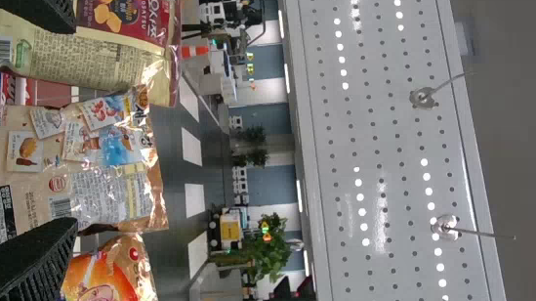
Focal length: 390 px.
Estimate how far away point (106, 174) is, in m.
0.400
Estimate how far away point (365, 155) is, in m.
0.427
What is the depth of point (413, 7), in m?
0.445
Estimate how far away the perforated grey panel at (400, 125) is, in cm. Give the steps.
True span ≈ 19.1 cm
Edge pixels: (298, 137), (472, 117)
Span in the image = sqrt((472 - 298)^2 + (137 - 117)^2) = 175 px
Depth = focal length * true span / span in the image = 390 * 19.1 / 175 = 42.6 cm
